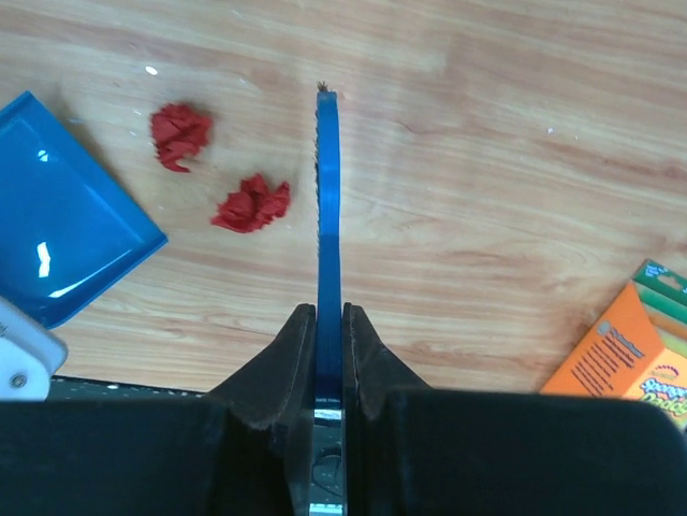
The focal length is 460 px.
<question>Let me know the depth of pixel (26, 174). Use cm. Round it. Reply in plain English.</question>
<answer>That's 29 cm.</answer>
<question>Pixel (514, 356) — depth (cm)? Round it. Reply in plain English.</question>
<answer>Roughly 42 cm.</answer>
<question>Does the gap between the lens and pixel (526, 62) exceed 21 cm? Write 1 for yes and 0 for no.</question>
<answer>1</answer>
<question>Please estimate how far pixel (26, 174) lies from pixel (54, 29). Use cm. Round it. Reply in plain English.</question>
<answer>About 9 cm apart.</answer>
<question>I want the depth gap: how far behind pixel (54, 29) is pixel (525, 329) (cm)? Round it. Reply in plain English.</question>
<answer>13 cm behind.</answer>
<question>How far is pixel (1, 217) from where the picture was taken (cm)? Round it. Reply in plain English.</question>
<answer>It's about 29 cm away.</answer>
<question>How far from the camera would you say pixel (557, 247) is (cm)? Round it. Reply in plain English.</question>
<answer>Its depth is about 38 cm.</answer>
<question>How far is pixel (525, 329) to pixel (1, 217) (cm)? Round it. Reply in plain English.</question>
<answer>Best guess: 41 cm.</answer>
